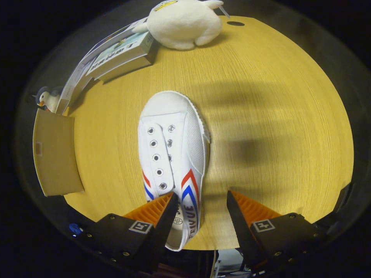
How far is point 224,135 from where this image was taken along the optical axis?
17.4cm

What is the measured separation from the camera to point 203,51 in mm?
193

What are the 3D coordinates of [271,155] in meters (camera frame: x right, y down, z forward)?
(0.124, 0.027, 0.152)

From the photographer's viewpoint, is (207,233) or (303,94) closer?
(303,94)

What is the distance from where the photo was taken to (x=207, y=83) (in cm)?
18.5

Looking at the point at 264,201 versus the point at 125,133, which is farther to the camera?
the point at 125,133

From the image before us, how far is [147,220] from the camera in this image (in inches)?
3.20

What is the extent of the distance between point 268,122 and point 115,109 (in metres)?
0.292

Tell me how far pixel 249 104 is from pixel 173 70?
0.156 m

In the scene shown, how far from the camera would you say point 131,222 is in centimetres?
6.9

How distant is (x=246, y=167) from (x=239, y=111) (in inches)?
3.72

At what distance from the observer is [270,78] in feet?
0.512

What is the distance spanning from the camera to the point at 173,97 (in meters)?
0.149

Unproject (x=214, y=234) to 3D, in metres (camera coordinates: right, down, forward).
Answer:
(0.045, 0.204, 0.166)

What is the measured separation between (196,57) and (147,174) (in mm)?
244

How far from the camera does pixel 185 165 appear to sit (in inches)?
5.22

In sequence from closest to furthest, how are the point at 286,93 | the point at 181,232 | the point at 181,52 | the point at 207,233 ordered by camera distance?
the point at 181,232 < the point at 286,93 < the point at 207,233 < the point at 181,52
